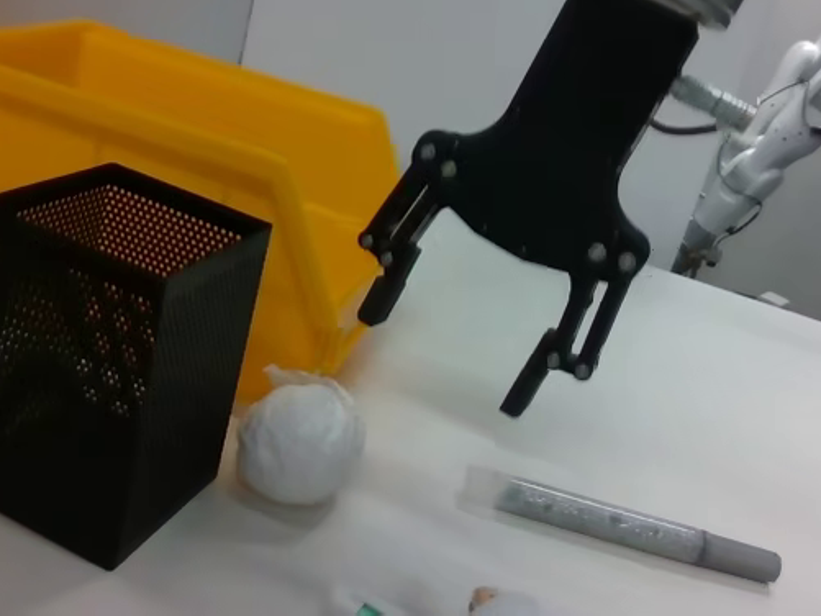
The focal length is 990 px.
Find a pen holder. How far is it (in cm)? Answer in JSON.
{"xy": [100, 354], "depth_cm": 31.3}
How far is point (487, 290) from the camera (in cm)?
65.6
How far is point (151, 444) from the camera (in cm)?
32.7
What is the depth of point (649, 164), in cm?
81.3
